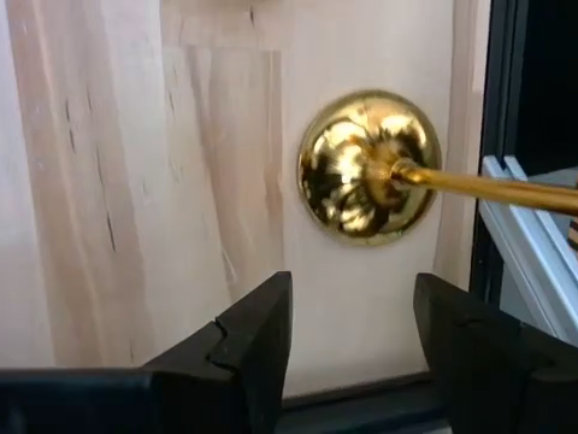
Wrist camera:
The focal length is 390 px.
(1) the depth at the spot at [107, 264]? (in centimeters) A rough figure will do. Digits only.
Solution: 16
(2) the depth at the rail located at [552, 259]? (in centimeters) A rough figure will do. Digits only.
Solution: 15
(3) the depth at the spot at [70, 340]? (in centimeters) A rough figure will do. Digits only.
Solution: 16
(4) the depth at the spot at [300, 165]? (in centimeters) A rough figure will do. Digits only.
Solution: 17
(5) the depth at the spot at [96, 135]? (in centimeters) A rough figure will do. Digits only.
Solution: 15
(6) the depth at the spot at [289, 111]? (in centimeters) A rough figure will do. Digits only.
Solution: 17
